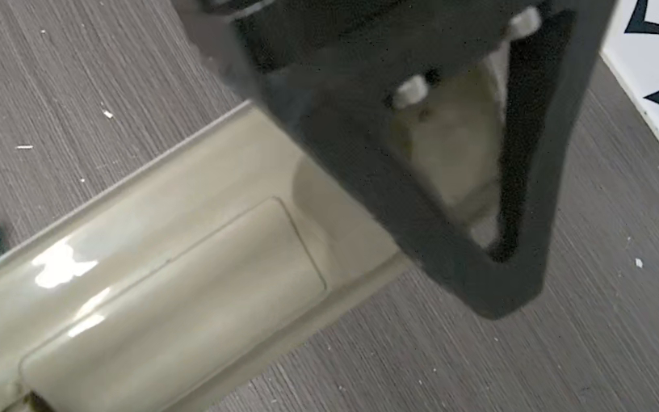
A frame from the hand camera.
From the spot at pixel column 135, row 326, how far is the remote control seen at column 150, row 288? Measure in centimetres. Around 0.7 centimetres.
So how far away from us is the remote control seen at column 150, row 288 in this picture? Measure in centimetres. Around 10.1 centimetres.
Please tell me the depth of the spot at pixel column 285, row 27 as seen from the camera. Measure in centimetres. Around 7.2 centimetres.
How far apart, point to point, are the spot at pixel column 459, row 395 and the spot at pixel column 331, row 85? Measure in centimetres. Around 37.8 centimetres.
